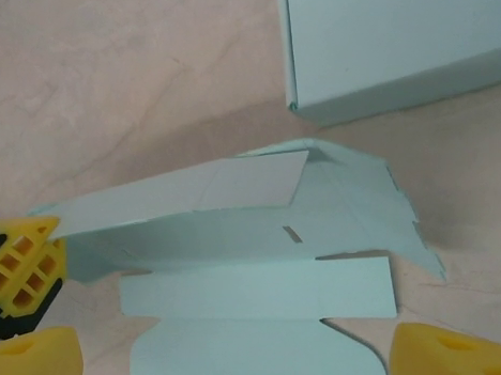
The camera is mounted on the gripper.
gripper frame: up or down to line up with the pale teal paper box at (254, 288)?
Down.

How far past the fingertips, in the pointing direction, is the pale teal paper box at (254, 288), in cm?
Approx. 16.9cm.

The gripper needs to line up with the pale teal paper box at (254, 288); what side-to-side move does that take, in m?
Right by 0.017m.

